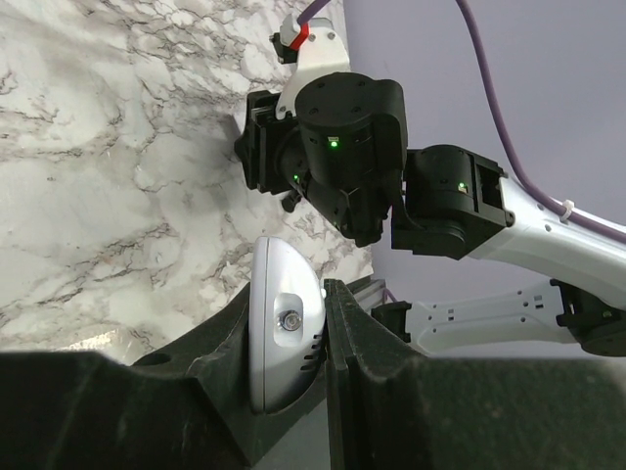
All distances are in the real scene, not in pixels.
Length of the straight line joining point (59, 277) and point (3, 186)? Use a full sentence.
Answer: A string stretched from point (59, 277) to point (3, 186) would measure 0.067 m.
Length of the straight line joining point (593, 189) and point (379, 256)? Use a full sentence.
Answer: A string stretched from point (593, 189) to point (379, 256) would measure 0.431 m.
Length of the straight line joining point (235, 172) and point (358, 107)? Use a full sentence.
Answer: A string stretched from point (235, 172) to point (358, 107) would measure 0.242 m.
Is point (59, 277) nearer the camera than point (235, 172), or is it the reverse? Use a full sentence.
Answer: In the comparison between point (59, 277) and point (235, 172), the closer to the camera is point (59, 277).
